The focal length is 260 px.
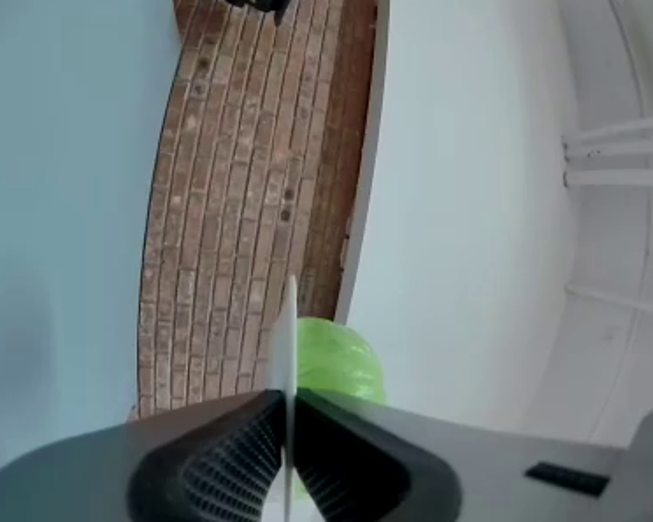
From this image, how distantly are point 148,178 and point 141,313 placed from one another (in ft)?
1.394

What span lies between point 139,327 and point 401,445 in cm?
90.4

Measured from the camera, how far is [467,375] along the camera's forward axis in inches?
45.50

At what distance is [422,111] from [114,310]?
110.2cm

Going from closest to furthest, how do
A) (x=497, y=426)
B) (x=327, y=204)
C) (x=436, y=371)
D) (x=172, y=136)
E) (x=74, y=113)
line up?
(x=74, y=113), (x=172, y=136), (x=327, y=204), (x=436, y=371), (x=497, y=426)

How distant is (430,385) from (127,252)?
48.14 inches

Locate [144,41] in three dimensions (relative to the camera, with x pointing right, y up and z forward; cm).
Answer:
(-35.7, 46.5, 37.3)

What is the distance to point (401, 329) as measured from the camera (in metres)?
0.935

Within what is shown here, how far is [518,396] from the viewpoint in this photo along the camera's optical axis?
143.3cm

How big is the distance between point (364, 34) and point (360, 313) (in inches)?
41.19

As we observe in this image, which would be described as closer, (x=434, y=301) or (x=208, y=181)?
(x=208, y=181)

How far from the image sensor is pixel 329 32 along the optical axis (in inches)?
31.40

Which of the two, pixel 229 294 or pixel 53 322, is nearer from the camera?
pixel 53 322

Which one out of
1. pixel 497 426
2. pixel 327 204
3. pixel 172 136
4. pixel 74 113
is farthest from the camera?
pixel 497 426

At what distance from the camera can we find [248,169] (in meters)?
0.774

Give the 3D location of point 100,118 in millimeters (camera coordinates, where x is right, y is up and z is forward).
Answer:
(-368, 245, 314)

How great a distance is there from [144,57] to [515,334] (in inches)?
71.92

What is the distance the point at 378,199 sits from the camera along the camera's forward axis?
816 millimetres

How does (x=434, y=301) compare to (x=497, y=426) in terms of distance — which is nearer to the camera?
(x=434, y=301)

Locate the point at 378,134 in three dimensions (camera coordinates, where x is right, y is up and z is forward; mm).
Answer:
(169, 394, 787)

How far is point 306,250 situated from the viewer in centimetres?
89.2

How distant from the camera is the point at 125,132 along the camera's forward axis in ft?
1.381

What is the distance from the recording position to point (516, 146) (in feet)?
3.484
